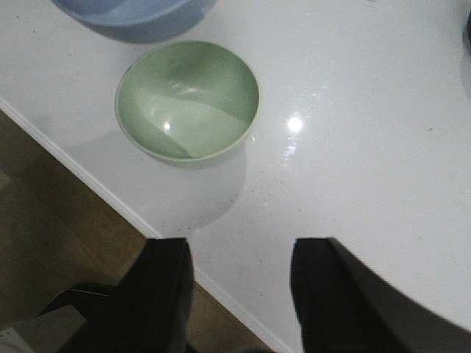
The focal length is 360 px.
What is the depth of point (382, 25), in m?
0.452
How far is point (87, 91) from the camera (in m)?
0.410
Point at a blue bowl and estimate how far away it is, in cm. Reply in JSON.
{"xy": [135, 21], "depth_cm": 23.2}
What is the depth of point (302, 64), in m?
0.426
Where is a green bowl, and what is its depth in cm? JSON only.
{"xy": [187, 97], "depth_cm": 39.6}
